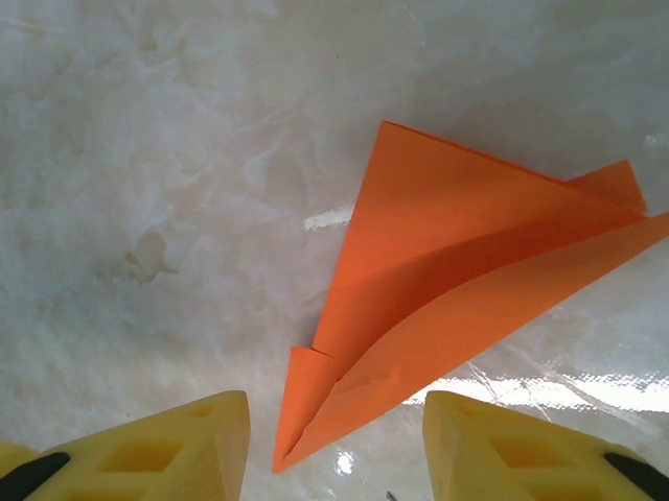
Operator: Determine whether the surface at column 653, row 356 is positioned farther from the camera than the surface at column 348, row 114. Yes or no?
Robot: No.
Operator: How much distance separates the camera from the surface at column 410, row 275? I need it in cm.
Robot: 15.5 centimeters.
Operator: Q: distance between the surface at column 349, row 31 and the surface at column 310, row 144? I need it in cm.
Robot: 4.3 centimeters.
Operator: which is nearer, the surface at column 264, row 325 or the surface at column 349, row 31
Robot: The surface at column 349, row 31.
Operator: Tell me how far into the scene the surface at column 310, row 144 sits, measured from the camera. I need it in cm.
Robot: 16.5 centimeters.
Operator: I want to know how far the surface at column 410, row 275 is from the surface at column 348, row 114. I need it in cm.
Robot: 6.5 centimeters.
Operator: From where this photo was taken, how far away is the surface at column 336, row 327? I need it in cm.
Robot: 17.7 centimeters.
